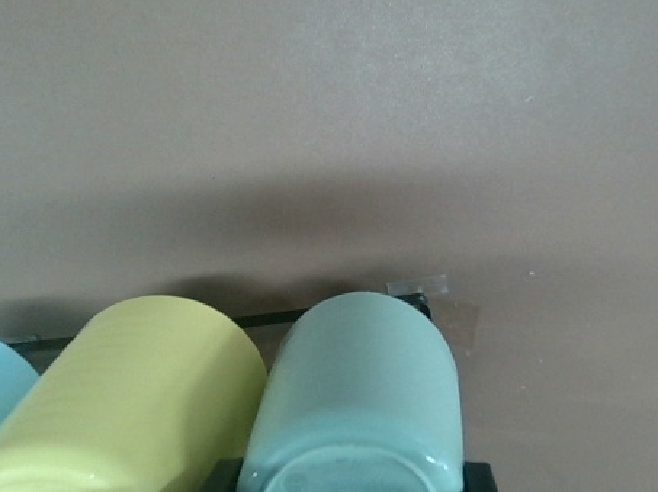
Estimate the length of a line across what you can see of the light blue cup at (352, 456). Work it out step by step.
Real span ≈ 5.4 cm
Edges: (246, 456), (462, 456)
Span in pixels = 462 − 246 = 216 px
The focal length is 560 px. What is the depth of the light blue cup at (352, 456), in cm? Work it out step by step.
Distance from the camera = focal length × real span / span in pixels = 560 × 5.4 / 216 = 14.0 cm
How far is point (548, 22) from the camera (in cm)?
25.2
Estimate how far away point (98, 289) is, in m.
0.28
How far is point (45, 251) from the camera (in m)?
0.27
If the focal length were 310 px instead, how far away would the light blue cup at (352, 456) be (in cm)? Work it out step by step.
Distance from the camera = focal length × real span / span in pixels = 310 × 5.4 / 216 = 7.8 cm
